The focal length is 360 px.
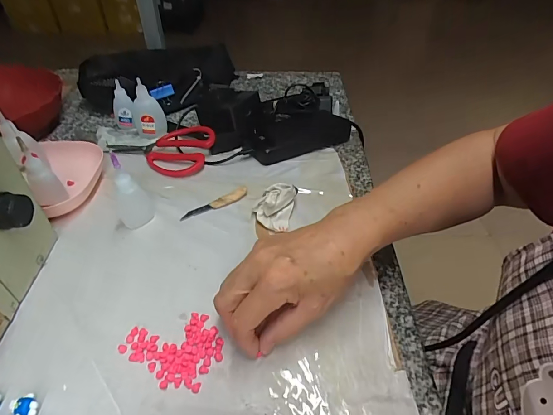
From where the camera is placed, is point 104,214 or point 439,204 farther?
point 104,214

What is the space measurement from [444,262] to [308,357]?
48.5 centimetres

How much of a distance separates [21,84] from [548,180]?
29.11 inches

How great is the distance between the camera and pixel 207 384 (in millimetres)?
282

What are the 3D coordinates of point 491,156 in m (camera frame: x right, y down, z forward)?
(0.214, -0.051, 0.357)

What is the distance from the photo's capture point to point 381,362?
0.296 metres

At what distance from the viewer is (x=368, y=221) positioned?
29.8 cm

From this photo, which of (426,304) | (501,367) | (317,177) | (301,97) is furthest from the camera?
(301,97)

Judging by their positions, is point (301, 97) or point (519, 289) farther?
point (301, 97)

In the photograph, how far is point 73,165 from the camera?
18.78 inches

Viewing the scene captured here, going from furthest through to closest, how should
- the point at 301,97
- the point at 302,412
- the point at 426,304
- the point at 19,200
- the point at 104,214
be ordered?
the point at 301,97 → the point at 426,304 → the point at 104,214 → the point at 19,200 → the point at 302,412

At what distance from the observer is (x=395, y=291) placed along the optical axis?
35.4 cm

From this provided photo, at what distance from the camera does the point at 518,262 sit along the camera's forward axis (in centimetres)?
26.2

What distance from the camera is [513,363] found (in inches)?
8.86

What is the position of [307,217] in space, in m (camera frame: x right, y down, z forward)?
(0.037, 0.011, 0.420)

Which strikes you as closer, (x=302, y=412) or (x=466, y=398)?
(x=302, y=412)

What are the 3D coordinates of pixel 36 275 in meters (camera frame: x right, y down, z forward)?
(-0.240, 0.068, 0.357)

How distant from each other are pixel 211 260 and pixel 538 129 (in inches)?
12.66

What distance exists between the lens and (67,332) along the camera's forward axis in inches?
12.31

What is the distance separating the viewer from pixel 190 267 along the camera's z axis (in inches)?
14.01

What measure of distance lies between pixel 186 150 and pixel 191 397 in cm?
33.9

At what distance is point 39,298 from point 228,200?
212 millimetres

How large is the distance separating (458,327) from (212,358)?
0.905ft
